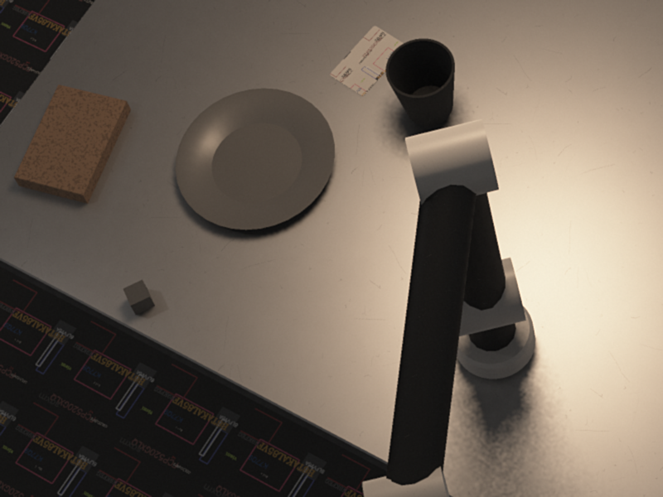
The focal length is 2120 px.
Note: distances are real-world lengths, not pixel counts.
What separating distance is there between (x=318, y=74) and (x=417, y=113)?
0.512 ft

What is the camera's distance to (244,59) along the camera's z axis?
8.476 ft

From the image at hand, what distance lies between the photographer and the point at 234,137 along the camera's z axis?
99.55 inches

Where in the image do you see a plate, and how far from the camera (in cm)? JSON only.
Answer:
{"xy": [254, 158], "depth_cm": 251.0}

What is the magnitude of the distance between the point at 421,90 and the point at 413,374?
630 millimetres

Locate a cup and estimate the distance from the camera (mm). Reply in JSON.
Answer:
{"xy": [423, 79], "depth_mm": 2507}

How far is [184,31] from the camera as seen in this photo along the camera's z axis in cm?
261.8

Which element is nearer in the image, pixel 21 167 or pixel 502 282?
pixel 502 282

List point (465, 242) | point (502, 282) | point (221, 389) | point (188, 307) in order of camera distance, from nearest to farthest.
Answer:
point (465, 242) → point (502, 282) → point (188, 307) → point (221, 389)

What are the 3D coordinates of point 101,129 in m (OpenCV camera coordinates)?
(-0.277, -0.143, 2.544)

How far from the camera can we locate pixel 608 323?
2.337 m

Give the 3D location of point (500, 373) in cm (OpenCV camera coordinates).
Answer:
(18.5, 13.7, 231.5)

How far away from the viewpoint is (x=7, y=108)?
11.907 ft

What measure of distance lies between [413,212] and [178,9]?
1.406 ft

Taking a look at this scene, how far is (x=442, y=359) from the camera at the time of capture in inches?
77.35

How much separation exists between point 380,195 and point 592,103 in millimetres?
270

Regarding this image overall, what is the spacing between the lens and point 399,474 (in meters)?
1.958

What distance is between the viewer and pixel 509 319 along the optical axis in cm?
222.8

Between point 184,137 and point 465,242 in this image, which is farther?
point 184,137
